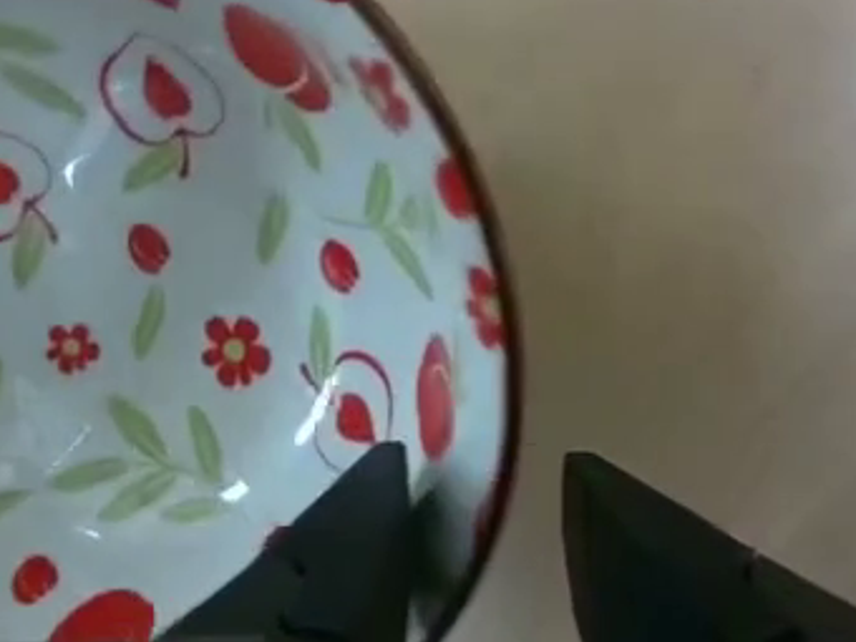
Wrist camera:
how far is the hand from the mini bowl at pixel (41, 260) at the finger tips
8.2cm.
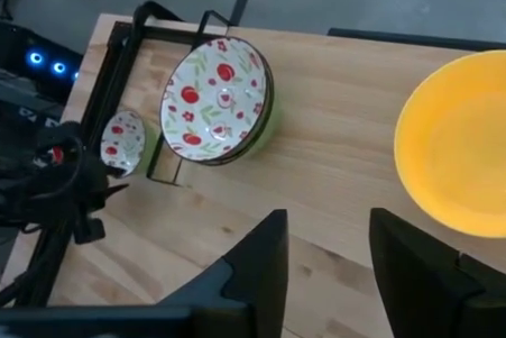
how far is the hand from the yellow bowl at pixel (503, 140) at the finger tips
20.5cm.
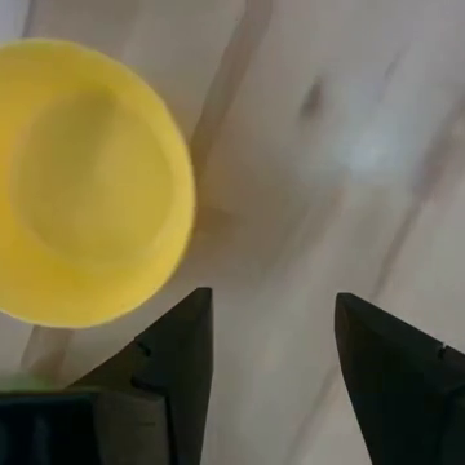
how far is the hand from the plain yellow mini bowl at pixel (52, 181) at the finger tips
16.2cm.
